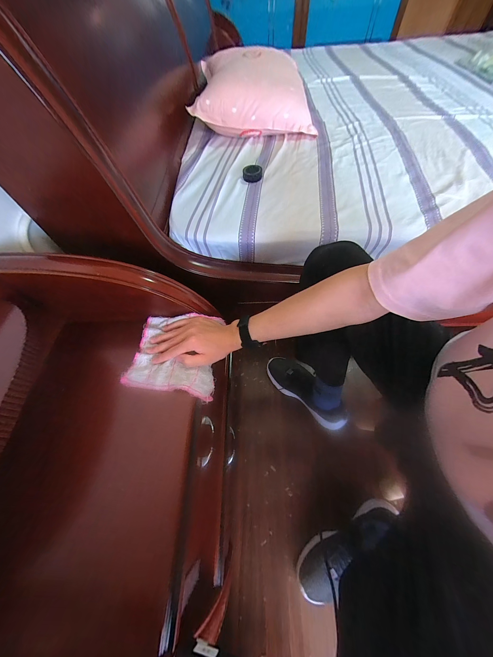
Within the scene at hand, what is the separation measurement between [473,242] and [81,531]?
689 mm

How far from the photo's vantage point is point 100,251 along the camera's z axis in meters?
0.527

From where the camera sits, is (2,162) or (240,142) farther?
(240,142)

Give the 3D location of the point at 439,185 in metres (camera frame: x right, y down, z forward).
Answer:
(0.530, -0.392, 0.612)

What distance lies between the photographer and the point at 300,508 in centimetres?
60.3

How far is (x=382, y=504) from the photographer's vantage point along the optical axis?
1.845ft

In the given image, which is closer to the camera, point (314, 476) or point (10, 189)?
point (10, 189)

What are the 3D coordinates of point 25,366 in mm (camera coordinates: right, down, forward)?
(-321, 55, 323)

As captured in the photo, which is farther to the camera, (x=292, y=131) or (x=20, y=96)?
(x=292, y=131)

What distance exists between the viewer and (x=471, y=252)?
7.95 inches

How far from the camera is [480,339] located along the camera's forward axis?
0.816ft

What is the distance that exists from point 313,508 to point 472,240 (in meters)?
0.694

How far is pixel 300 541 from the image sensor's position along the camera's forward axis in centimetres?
57.1

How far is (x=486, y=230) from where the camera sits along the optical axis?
19.1cm

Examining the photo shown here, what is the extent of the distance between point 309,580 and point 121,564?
1.371 ft

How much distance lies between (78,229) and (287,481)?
32.47 inches

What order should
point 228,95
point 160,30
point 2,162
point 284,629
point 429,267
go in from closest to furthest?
1. point 429,267
2. point 2,162
3. point 284,629
4. point 228,95
5. point 160,30

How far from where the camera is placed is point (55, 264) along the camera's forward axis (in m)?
0.373

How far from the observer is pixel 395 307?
10.82 inches

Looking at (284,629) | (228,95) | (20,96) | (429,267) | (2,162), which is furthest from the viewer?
(228,95)

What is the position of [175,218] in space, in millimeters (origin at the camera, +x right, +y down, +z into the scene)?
(-197, -306, 616)

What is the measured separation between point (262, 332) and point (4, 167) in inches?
21.12

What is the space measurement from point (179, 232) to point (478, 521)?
75.0 cm
